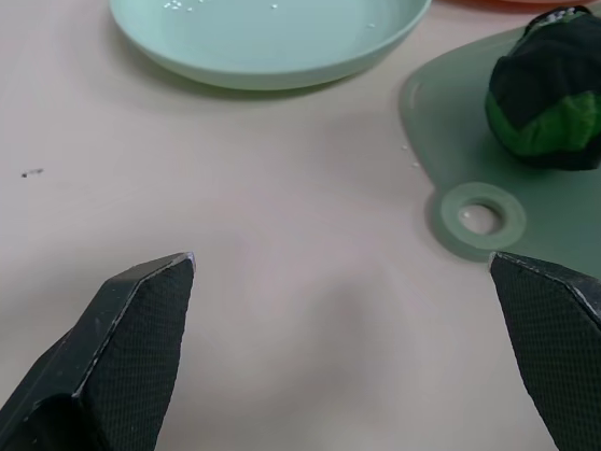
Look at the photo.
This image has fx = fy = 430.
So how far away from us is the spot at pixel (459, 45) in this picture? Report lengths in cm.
24.6 cm from the camera.

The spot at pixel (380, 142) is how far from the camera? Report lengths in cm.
I'd say 20.1 cm.

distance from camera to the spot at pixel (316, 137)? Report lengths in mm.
Estimated at 204 mm.

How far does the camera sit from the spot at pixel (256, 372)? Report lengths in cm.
Looks like 13.2 cm.

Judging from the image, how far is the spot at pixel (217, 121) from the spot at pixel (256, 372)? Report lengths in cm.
roughly 12.8 cm

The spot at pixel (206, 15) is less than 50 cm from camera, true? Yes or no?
Yes.

